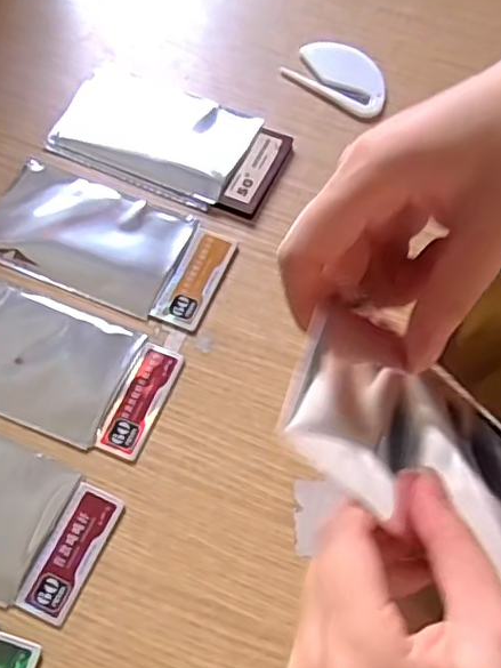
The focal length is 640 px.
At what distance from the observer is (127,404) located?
1.129 feet

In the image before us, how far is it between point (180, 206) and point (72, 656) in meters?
0.260

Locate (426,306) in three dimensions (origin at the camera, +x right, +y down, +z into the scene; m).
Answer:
(0.062, -0.009, 0.231)

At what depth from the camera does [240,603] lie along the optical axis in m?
0.300

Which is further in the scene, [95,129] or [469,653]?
[95,129]

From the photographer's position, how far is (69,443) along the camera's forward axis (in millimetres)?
334

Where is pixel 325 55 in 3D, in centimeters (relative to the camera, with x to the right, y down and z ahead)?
(5.1, -18.8, 45.9)

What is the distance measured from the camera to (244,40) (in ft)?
1.545

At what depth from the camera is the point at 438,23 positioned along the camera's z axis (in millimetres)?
486

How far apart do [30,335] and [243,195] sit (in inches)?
6.04

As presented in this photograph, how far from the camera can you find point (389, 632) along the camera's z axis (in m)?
0.175

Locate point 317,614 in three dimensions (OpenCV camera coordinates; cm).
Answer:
(2.0, 8.5, 18.7)

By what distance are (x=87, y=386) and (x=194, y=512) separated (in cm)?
9.2

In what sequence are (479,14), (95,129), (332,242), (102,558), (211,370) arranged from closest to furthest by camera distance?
(332,242), (102,558), (211,370), (95,129), (479,14)

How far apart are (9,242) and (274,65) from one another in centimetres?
21.7

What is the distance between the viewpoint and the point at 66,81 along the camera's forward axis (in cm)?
45.4

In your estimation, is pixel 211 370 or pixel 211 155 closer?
pixel 211 370

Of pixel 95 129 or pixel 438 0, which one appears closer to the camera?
pixel 95 129

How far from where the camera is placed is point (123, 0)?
19.24 inches

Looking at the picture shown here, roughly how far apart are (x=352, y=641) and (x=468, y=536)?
0.059 meters

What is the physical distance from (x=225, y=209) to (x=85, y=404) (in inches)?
5.79

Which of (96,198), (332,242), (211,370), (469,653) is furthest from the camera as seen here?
(96,198)

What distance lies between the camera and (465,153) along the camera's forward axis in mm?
215
